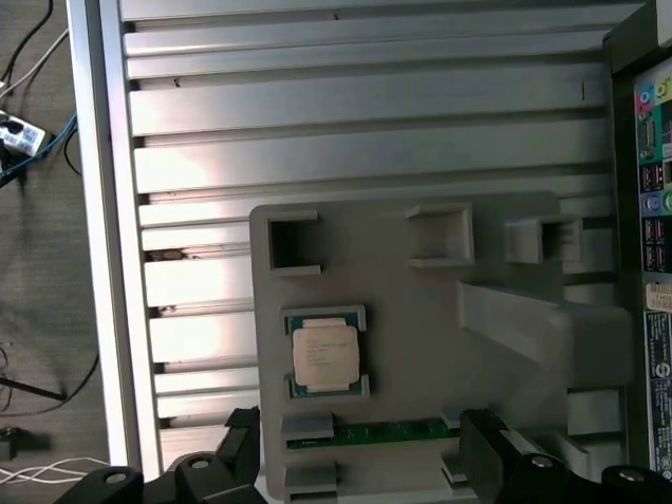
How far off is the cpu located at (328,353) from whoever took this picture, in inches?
10.8 inches
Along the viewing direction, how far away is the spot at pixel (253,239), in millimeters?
287 millimeters
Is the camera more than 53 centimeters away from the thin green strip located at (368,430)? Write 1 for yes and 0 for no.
0
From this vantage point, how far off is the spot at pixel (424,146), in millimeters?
295 millimeters
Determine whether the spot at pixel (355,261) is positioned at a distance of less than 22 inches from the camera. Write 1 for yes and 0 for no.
1
